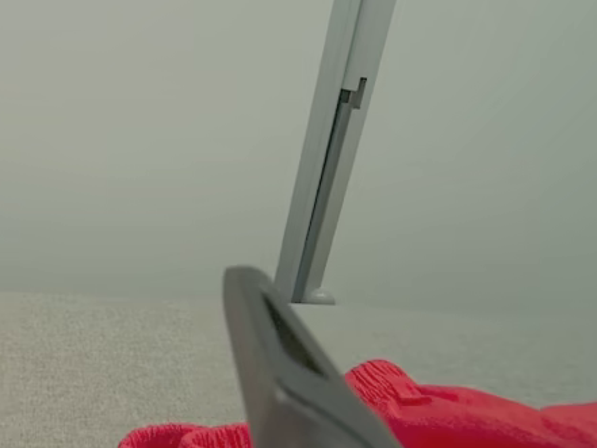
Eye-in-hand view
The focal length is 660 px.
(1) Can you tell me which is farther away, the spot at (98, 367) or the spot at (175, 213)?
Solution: spot at (175, 213)
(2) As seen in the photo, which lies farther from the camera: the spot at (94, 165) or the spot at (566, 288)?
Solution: spot at (566, 288)
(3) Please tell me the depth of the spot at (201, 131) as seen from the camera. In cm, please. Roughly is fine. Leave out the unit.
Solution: 73
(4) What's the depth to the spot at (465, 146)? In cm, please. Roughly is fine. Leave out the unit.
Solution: 85
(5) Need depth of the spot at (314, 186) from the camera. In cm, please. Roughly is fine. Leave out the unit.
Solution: 81
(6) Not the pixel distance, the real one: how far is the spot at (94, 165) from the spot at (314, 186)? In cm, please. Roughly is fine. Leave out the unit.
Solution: 26
